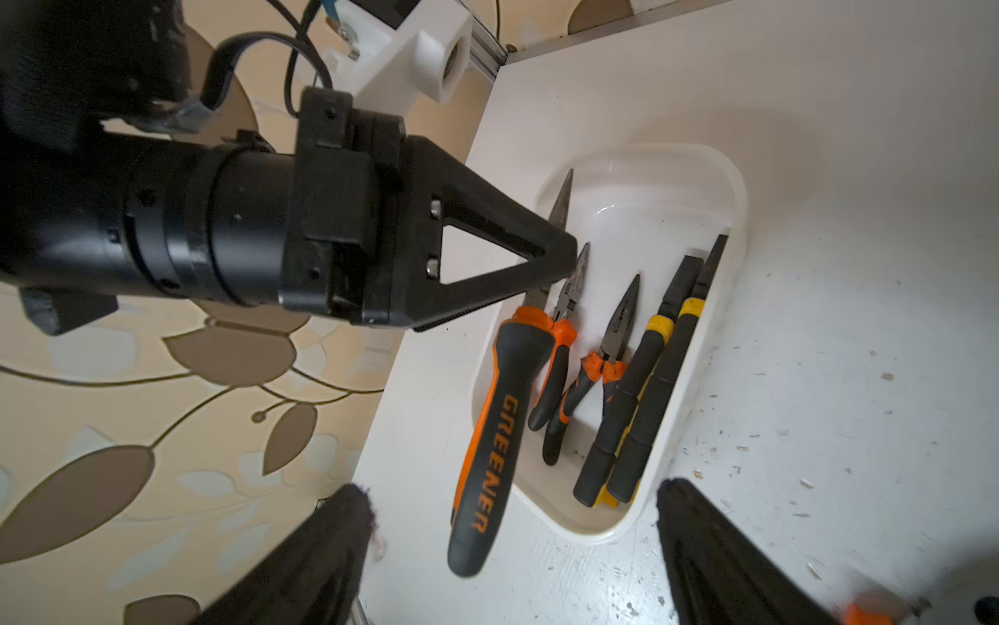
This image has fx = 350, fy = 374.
Tell me whether the pliers at [601, 363] is left or right of the end effector.
Answer: right
What's the forward offset of the pliers at [601, 363] from the fingertips along the tool axis? In inches, please. Round it. Just the number.
Answer: 7
